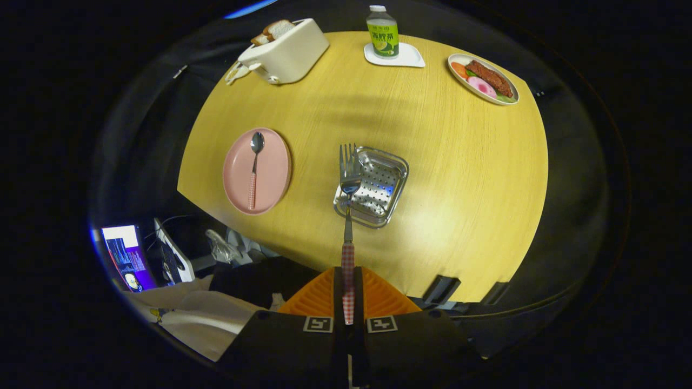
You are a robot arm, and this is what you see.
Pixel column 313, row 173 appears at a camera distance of 0.324 m.
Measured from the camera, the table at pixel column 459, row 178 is 0.269 m away.
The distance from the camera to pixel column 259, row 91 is 0.358 m.
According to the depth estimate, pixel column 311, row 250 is 0.335 m from the camera.
